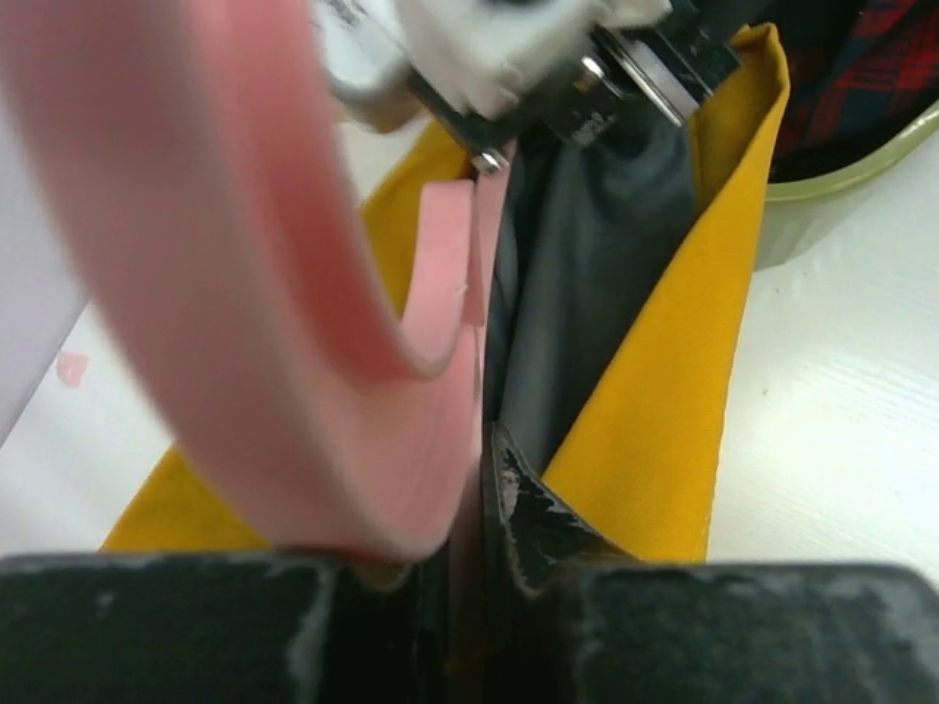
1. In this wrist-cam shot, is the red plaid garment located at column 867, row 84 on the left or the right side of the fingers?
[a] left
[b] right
b
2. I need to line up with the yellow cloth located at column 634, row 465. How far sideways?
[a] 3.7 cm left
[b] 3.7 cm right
b
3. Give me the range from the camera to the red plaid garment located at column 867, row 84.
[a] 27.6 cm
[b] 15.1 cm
a
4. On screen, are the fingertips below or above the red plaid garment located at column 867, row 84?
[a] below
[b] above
a
